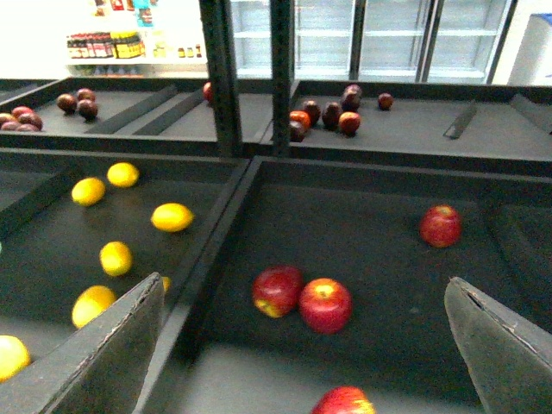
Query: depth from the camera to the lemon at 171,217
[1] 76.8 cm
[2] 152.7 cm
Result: 1
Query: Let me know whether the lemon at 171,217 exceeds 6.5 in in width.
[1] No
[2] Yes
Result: 1
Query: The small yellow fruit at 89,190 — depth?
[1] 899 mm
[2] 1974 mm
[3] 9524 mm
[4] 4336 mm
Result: 1
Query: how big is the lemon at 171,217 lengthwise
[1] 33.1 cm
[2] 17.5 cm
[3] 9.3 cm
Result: 3
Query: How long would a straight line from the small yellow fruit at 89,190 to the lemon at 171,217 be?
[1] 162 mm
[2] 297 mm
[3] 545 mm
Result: 2
